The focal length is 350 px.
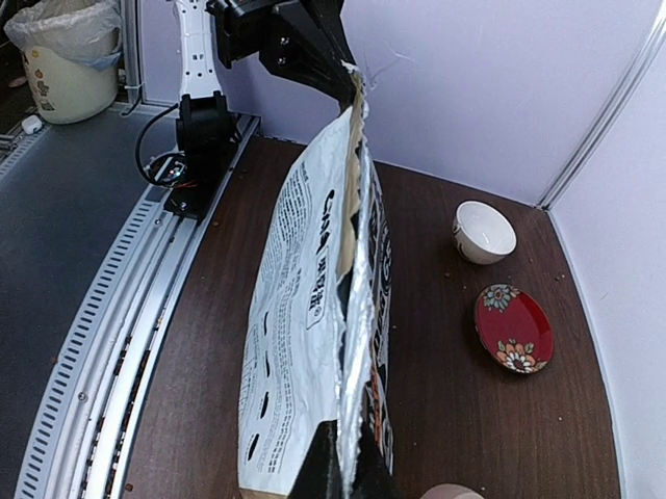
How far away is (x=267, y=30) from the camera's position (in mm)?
206

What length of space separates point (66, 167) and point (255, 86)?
410 millimetres

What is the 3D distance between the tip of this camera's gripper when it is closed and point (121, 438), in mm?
349

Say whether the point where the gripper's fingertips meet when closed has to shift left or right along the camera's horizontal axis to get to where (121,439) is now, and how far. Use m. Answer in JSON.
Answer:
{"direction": "left", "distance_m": 0.238}

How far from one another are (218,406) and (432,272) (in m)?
0.37

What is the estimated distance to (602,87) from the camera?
55.5 cm

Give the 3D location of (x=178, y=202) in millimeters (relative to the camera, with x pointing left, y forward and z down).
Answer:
(247, 506, -69)

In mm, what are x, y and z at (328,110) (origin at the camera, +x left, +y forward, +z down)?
(20, 690, -280)

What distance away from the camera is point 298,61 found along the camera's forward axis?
0.758 feet

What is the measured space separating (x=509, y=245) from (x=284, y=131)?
511 millimetres

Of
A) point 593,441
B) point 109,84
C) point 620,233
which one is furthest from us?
point 109,84

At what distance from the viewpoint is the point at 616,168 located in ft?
1.87

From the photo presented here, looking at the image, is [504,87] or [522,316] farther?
[504,87]

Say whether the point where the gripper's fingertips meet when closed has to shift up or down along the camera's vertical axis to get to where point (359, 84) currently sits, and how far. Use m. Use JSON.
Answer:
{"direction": "up", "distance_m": 0.154}

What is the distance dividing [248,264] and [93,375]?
0.845 ft

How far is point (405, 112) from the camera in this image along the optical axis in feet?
2.21

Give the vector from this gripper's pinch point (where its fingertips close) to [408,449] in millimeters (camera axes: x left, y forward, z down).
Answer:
(-81, 271, 184)

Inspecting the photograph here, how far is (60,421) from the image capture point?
0.28 m

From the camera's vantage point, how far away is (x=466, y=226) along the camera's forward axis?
0.59 metres

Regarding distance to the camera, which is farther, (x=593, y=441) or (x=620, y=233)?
(x=620, y=233)

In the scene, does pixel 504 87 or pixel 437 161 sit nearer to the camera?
pixel 504 87

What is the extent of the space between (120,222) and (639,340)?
2.911ft

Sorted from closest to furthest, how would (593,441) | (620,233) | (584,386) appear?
1. (593,441)
2. (584,386)
3. (620,233)

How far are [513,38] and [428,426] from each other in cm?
66.5

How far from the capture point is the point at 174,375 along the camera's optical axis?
0.36 m

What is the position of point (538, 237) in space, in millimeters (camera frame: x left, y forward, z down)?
(-434, 683, -21)

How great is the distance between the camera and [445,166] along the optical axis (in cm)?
75.9
